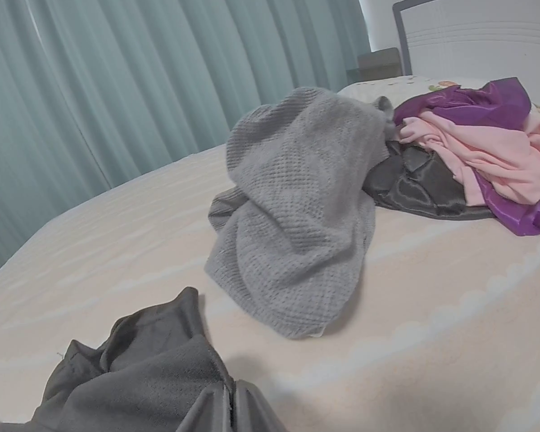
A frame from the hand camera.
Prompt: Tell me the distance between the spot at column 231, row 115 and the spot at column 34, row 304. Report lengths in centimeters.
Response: ~125.3 centimeters

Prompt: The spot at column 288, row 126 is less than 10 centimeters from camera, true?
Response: No

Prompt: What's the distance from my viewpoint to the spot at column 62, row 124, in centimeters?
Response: 104.6 centimeters, roughly.

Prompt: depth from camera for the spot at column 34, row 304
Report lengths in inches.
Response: Close to 9.2 inches.

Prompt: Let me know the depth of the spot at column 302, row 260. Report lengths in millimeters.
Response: Its depth is about 120 millimeters.

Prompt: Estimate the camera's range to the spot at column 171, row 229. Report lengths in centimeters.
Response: It's roughly 32.7 centimeters from the lens.

